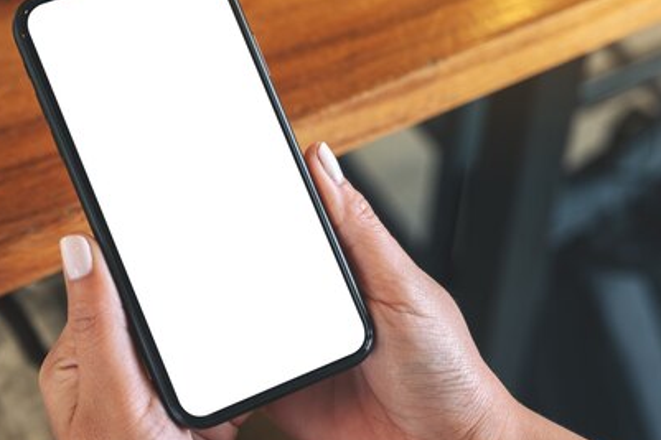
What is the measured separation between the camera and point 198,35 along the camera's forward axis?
1.49 ft

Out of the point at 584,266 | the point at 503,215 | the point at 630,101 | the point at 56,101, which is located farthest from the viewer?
the point at 630,101

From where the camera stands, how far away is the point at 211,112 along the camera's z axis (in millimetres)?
456

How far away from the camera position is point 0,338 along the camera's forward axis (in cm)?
61

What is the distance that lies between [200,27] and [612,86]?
689mm

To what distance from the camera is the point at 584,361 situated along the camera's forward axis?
109cm

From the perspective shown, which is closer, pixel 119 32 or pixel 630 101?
pixel 119 32

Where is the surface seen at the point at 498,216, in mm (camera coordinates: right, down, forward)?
(127, -2, 837)

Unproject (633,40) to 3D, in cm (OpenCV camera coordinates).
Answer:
(46, -27, 168)

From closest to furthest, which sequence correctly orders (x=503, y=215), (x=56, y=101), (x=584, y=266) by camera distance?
1. (x=56, y=101)
2. (x=503, y=215)
3. (x=584, y=266)

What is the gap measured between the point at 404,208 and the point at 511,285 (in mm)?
598

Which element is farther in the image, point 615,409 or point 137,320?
point 615,409

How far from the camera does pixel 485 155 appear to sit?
816mm

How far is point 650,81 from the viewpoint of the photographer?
115cm

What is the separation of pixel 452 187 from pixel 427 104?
461 millimetres

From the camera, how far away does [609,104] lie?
62.4 inches

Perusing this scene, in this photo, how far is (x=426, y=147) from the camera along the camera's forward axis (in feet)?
5.02

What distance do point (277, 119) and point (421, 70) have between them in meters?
0.07

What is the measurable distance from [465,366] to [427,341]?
0.02m

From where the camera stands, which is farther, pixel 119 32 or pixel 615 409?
pixel 615 409

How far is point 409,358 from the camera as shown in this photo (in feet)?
1.56

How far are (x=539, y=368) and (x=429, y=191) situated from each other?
0.41m

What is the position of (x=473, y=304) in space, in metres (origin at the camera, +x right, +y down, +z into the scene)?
(0.12, 0.07, 0.93)
